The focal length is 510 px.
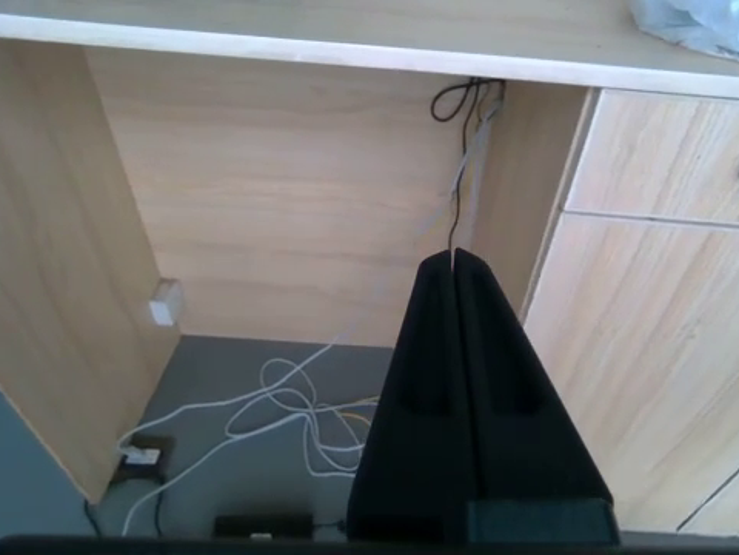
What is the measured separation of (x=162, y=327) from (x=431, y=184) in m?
0.808

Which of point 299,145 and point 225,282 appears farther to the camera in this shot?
point 225,282

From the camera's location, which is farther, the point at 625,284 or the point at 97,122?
the point at 97,122

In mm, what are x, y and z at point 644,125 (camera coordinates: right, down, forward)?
(275, -152, 472)

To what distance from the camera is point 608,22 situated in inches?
19.11

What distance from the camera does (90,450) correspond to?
44.75 inches

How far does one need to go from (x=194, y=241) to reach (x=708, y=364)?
3.650ft

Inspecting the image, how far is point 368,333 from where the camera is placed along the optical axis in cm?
144.9

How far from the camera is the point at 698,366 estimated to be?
27.20 inches

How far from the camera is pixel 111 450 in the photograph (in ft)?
3.986

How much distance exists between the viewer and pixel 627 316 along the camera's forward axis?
2.102 ft

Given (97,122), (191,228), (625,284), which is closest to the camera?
(625,284)

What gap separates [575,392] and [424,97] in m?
0.616

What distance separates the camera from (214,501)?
1.171m

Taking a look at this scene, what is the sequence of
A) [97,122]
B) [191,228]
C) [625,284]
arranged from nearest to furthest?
[625,284] → [97,122] → [191,228]

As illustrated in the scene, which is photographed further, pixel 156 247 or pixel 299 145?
pixel 156 247

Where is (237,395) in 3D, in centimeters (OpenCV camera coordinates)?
(-34.2, 31.4, 135.3)

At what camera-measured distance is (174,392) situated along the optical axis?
4.478 ft

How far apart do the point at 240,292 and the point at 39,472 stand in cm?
62.2

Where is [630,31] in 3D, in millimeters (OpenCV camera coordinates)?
(262, -246, 474)

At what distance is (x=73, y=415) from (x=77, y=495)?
25.9 cm

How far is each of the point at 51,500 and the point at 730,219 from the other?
143.5 cm

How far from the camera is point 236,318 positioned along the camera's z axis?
144.0 centimetres
